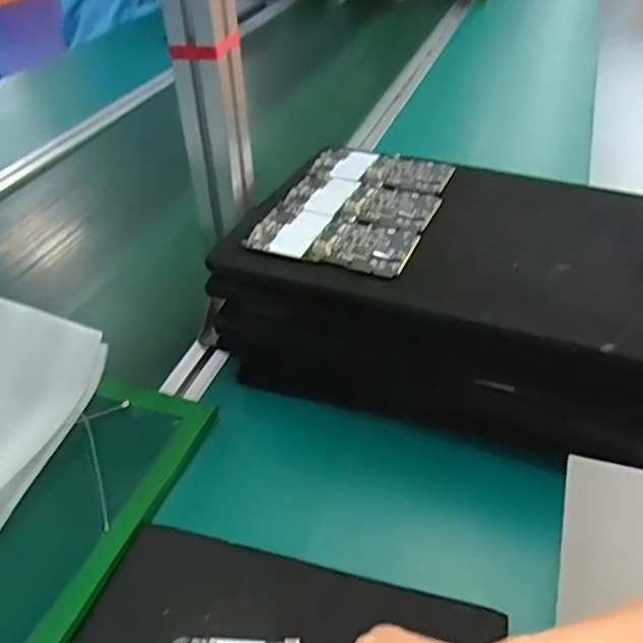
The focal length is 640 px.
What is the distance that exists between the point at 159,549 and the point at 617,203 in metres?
0.499

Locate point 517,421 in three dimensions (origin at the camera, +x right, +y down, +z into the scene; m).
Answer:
(0.147, 0.075, 0.483)

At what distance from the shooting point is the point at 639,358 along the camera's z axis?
0.407 m

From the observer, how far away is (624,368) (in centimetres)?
41.6

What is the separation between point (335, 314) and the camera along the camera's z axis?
485 mm

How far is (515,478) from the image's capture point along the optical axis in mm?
509

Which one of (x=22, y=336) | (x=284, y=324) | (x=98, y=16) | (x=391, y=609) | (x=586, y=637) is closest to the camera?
(x=586, y=637)

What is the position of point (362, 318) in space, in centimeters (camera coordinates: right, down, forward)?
(3.1, -0.2, 47.7)

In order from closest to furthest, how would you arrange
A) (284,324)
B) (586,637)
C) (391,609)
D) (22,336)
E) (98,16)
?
(586,637) < (391,609) < (22,336) < (284,324) < (98,16)

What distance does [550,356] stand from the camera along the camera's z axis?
432mm

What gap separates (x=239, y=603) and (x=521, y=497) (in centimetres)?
23.9

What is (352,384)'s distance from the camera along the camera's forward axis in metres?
0.524

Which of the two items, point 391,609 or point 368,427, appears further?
point 368,427

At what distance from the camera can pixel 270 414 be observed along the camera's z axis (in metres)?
0.557

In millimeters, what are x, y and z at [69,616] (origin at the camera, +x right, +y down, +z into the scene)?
(-161, 188, 411)

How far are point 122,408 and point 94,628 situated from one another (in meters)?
0.163

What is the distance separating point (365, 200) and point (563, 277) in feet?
0.576

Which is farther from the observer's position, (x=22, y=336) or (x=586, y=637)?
(x=22, y=336)

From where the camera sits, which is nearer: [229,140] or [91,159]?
[229,140]

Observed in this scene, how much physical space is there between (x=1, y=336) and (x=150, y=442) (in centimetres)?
12.9

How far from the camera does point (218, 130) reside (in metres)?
0.484

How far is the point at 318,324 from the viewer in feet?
1.630

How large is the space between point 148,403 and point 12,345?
116 millimetres
